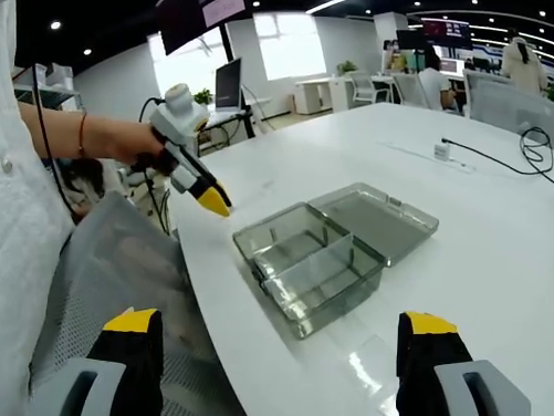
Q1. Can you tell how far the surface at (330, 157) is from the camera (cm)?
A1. 59.2

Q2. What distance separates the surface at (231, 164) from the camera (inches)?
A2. 27.9

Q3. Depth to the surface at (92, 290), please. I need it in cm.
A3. 17.2

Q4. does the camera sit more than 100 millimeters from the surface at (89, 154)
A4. yep

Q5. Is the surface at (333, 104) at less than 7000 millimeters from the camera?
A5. yep

